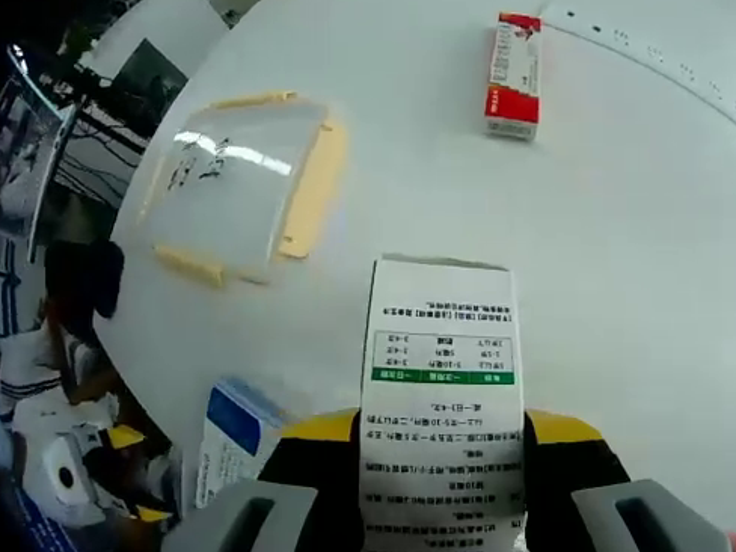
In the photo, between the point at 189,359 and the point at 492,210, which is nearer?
the point at 492,210

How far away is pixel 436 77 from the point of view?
0.23 m

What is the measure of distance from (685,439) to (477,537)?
220 mm

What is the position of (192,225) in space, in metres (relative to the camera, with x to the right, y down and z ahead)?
(-0.171, -0.046, 0.271)

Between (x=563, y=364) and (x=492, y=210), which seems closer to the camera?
(x=563, y=364)

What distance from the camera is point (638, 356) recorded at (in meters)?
0.15

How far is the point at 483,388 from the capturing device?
0.291 ft

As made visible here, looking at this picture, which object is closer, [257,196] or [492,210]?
[492,210]

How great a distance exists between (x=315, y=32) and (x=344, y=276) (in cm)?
29.3

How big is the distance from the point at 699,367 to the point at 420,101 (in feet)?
1.03

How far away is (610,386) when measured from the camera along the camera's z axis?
0.16 meters

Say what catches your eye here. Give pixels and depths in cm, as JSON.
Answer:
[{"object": "white medicine box", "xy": [441, 426], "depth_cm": 8.6}, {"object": "red box", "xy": [515, 74], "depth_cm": 18.8}, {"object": "table", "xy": [680, 267], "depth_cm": 15.0}]

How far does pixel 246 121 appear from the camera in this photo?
27.0 centimetres

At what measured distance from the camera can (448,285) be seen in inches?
4.05

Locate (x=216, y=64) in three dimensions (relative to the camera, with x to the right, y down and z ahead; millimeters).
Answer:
(-236, -288, 344)

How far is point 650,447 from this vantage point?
5.46 inches

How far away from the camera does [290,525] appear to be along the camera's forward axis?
51 mm

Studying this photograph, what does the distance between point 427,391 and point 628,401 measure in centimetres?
17.7
